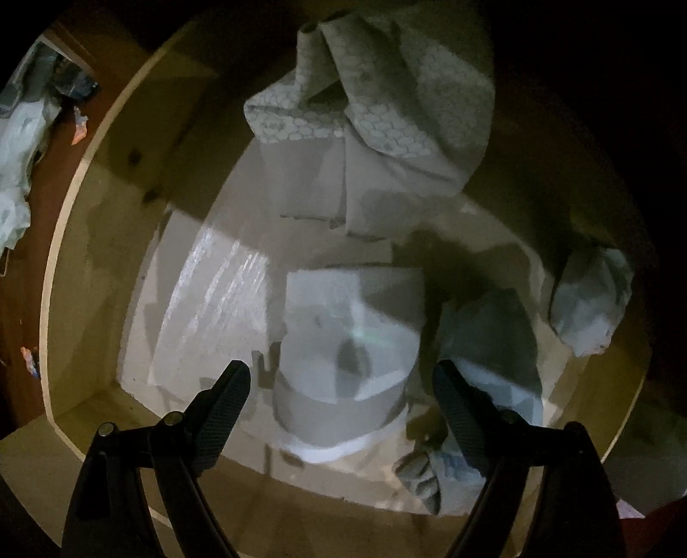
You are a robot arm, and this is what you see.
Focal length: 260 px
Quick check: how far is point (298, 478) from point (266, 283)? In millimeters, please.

roughly 119 millimeters

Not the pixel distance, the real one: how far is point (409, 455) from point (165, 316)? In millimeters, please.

roughly 161 millimeters

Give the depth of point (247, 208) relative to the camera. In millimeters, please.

roughly 117 millimeters

